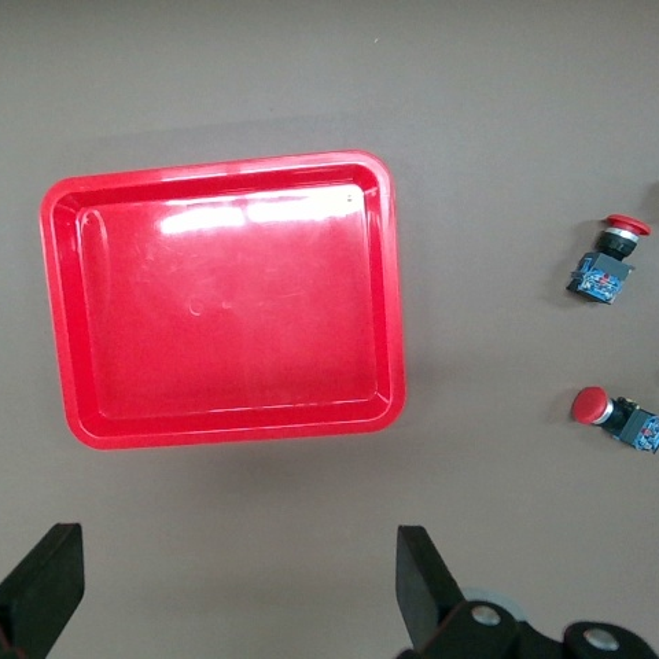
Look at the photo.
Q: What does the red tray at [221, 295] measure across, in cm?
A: That'd be about 33.2 centimeters.
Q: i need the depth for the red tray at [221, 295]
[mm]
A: About 530 millimeters from the camera.
